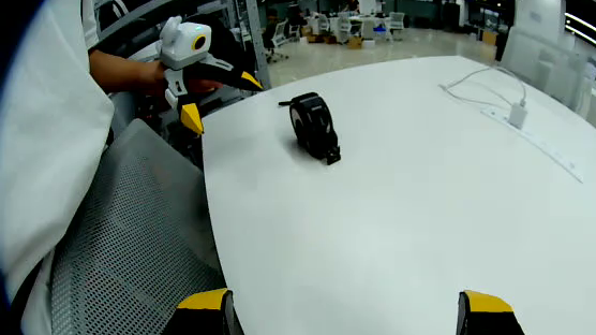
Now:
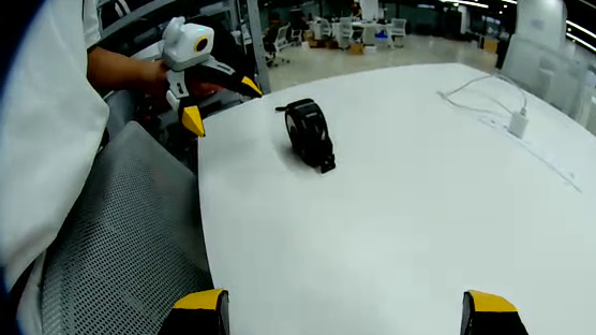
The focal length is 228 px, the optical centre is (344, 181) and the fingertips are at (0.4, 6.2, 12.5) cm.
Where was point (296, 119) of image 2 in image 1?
[301, 113]
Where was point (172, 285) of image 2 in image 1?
[181, 279]
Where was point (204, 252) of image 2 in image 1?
[213, 246]
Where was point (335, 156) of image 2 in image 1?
[340, 148]
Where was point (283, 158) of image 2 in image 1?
[288, 151]
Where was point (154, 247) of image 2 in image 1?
[164, 242]
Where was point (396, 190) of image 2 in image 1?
[400, 180]
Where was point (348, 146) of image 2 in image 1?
[353, 138]
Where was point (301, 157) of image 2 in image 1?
[307, 149]
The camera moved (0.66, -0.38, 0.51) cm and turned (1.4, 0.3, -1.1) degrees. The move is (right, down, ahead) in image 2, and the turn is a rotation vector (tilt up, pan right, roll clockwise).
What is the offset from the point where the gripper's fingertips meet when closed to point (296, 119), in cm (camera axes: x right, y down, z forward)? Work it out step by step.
In image 1: (301, 113)
Lens distortion: small
With the camera's turn undone = (301, 113) rotated by (-1.4, -0.3, 1.1) degrees = (301, 118)
Parallax in x = 301 − 296 = 5 px, too small to triangulate
Estimated depth ≈ 31.2 cm
Right of the camera ≈ -6.9 cm
Down from the camera ≈ -8.8 cm
From the fingertips = (right, down, depth) − fingertips = (-6.9, -8.8, 31.2) − (0.4, 6.2, 12.5) = (-7.3, -15.0, 18.7) cm
Between the fingers? no
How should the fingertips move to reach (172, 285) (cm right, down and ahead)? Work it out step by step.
In image 1: (181, 279)
Lens distortion: too large to triangulate
Estimated depth ≈ 16.9 cm
Right of the camera ≈ -18.2 cm
Down from the camera ≈ 10.9 cm
From the fingertips = (right, down, depth) − fingertips = (-18.2, 10.9, 16.9) − (0.4, 6.2, 12.5) = (-18.6, 4.7, 4.4) cm
Between the fingers? no
